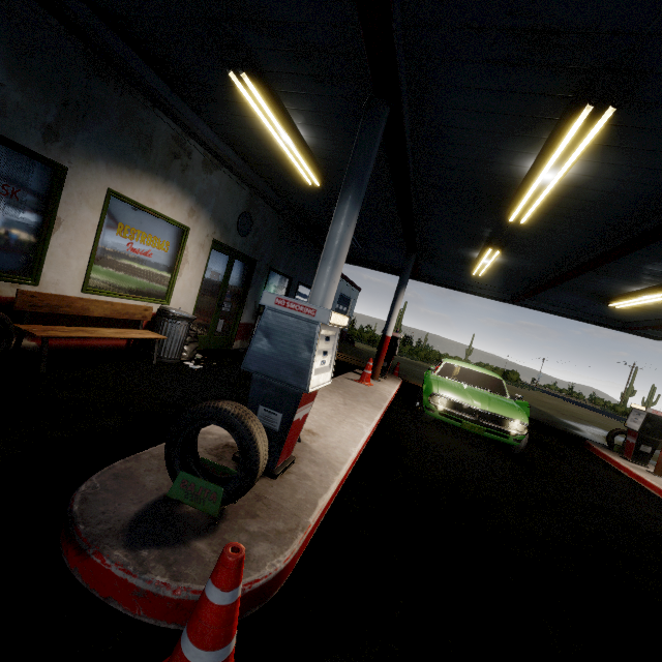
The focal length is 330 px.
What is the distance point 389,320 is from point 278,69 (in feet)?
22.4

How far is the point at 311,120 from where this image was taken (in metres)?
4.79

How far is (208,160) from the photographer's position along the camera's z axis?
253 inches

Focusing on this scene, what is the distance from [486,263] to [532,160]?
16.0 feet

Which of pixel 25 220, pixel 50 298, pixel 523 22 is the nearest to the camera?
pixel 523 22

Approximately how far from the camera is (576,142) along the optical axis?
3506 mm

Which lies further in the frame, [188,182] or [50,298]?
[188,182]

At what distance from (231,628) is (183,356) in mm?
5896

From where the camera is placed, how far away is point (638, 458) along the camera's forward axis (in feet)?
28.7

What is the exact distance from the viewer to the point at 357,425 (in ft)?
16.5

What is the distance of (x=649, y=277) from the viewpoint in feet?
22.5

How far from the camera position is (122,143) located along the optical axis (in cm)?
482

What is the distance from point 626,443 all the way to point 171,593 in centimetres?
1183

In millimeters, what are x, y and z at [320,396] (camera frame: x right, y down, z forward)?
(-199, 1205, 6070)

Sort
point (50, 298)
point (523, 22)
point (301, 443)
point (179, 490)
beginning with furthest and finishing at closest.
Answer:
point (50, 298) → point (301, 443) → point (523, 22) → point (179, 490)

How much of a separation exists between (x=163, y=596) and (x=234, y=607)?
22.3 inches

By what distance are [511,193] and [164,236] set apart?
5.94 meters

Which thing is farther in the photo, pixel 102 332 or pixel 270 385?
pixel 102 332

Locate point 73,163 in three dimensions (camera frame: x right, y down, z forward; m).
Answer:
(-3.35, -2.18, 4.32)

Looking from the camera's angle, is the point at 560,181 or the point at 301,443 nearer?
the point at 301,443

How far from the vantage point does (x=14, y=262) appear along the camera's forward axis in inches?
161

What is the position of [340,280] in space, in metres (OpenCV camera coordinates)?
(0.59, -3.02, 19.92)

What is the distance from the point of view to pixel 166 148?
5.49 metres
